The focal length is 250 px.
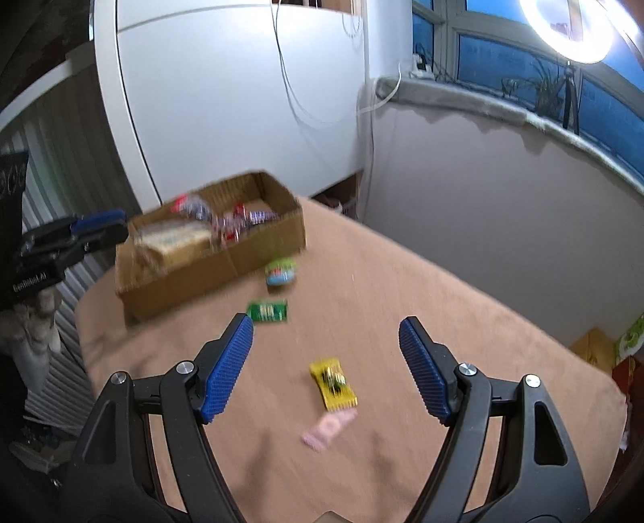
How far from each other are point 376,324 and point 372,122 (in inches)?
25.58

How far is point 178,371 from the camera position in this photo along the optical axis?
0.067m

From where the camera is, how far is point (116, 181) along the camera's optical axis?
37.5 centimetres

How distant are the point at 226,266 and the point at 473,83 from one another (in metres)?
1.372

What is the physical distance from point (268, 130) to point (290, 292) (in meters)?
0.379

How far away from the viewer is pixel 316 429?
6.62 inches

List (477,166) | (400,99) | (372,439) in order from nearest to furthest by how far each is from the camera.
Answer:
(372,439) → (477,166) → (400,99)

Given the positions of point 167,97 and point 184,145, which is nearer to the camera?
point 167,97

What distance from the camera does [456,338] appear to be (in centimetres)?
22.3

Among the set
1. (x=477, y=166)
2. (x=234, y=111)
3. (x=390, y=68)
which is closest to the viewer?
(x=234, y=111)

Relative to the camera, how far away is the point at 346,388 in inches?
7.63

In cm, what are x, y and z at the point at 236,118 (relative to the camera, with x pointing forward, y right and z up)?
(41.2, -17.0, 26.7)

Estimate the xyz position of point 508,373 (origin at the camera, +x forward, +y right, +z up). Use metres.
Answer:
(0.182, 0.191, -0.123)

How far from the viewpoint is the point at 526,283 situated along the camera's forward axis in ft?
1.800

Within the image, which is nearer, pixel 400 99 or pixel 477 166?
pixel 477 166

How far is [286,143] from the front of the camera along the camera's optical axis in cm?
53.3

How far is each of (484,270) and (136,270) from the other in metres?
0.855

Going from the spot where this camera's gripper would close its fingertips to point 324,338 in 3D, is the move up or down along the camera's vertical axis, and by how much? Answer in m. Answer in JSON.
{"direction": "down", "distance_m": 0.047}

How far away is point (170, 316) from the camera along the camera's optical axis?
0.841 ft

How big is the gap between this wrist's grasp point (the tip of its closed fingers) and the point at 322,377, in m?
0.101

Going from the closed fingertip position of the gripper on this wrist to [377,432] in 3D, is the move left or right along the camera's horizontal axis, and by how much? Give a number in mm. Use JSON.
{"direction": "right", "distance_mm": 44}

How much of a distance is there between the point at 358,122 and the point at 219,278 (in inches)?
24.61

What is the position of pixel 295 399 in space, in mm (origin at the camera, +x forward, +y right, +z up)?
(193, -25, -128)

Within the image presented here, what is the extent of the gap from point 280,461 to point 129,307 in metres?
0.231

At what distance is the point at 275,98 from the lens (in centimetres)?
44.8

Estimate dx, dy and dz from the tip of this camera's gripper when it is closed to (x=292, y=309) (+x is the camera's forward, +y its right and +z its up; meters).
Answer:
(0.136, -0.035, -0.023)

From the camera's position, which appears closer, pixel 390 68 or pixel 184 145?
pixel 184 145
